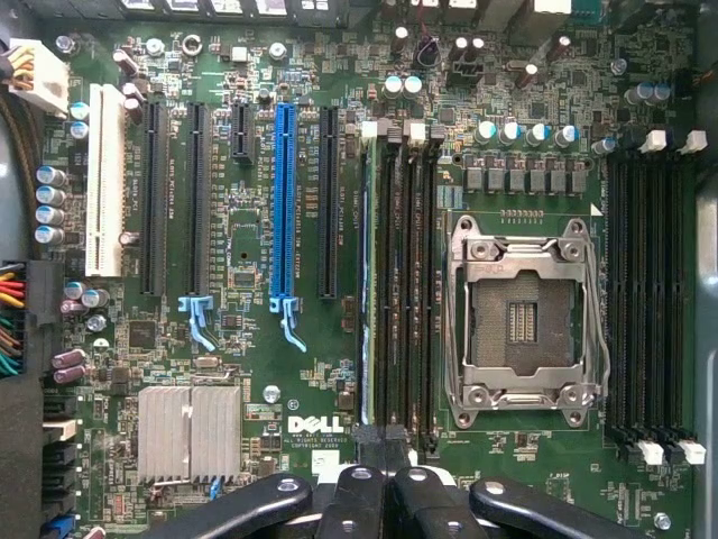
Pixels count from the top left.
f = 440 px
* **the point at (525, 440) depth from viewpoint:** 21.9 centimeters
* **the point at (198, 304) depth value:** 19.9 centimeters
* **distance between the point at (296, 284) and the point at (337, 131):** 7.5 centimeters
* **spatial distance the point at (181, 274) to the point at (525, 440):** 18.8 centimeters
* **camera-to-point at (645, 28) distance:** 22.6 centimeters
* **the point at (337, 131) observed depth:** 21.0 centimeters
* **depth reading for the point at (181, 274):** 21.2 centimeters
